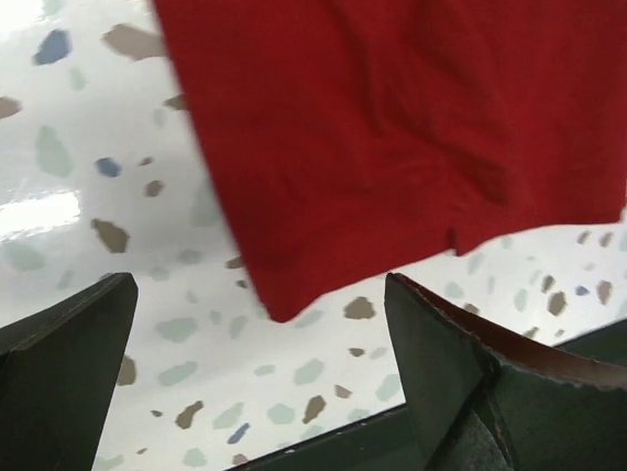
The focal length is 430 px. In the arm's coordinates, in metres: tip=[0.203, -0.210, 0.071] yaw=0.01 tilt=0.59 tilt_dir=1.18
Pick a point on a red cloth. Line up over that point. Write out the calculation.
Red cloth: pixel (400, 102)
Spot straight below the gripper: (232, 228)
Offset right in the picture ≈ 0.079 m
Offset up in the picture ≈ 0.056 m
Picture right, in the arm's axes = (cos(yaw), sin(yaw)) = (cos(0.01), sin(0.01)) = (1.000, 0.010)
Picture up, in the arm's axes = (-sin(yaw), cos(yaw)) = (-0.010, 1.000)
Move = offset right × picture right + offset up × picture up = 0.079 × (1.000, 0.010) + 0.056 × (-0.010, 1.000) = (0.078, 0.057) m
Goal = tip + move = (0.203, -0.210) + (0.078, 0.057) = (0.281, -0.153) m
Length of the move = √(0.078² + 0.057²) = 0.097 m
Lined up before the move (within 0.02 m)? 0.097 ≥ 0.02, so no
